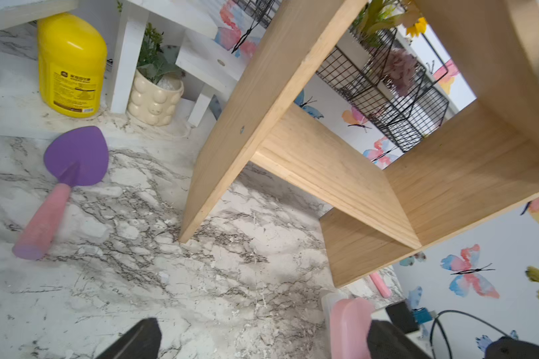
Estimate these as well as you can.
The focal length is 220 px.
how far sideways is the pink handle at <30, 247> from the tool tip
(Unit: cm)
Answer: Just about 24.0 centimetres to the left.
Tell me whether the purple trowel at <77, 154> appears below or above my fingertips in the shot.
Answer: The purple trowel at <77, 154> appears above the fingertips in the shot.
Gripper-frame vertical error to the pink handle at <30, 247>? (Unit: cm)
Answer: Move the gripper 5.4 centimetres down.
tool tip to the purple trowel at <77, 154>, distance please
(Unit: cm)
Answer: It's 38.0 centimetres.
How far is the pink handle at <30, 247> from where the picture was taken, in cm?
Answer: Estimated at 23.1 centimetres.
